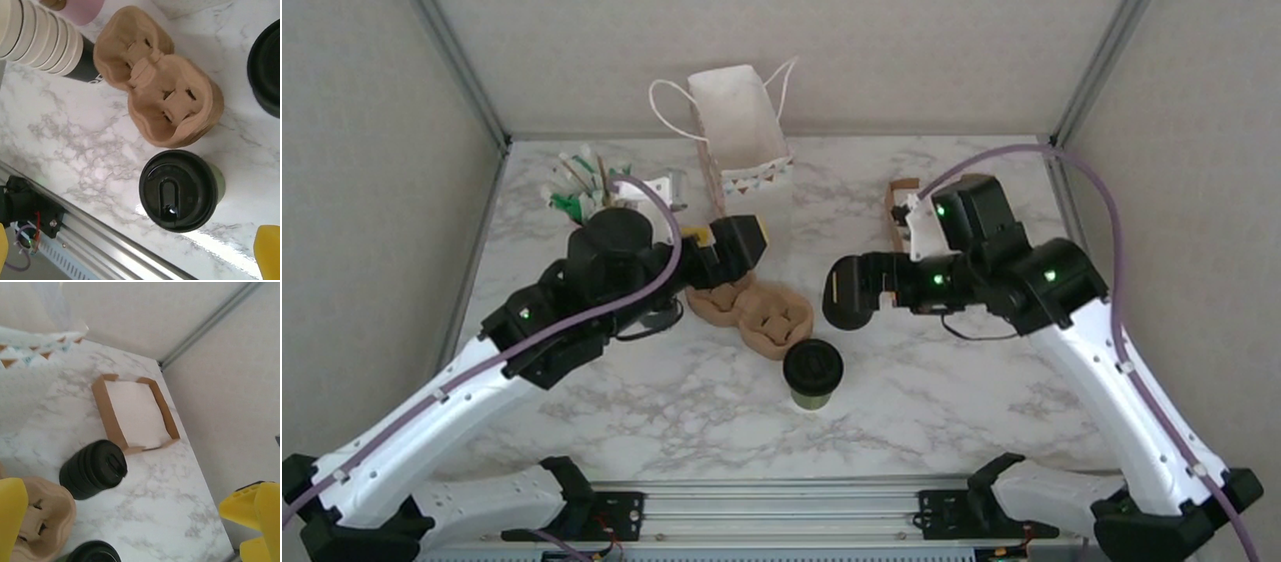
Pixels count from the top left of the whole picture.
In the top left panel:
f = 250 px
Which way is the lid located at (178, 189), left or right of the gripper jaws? right
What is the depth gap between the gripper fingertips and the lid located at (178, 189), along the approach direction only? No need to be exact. 14 centimeters
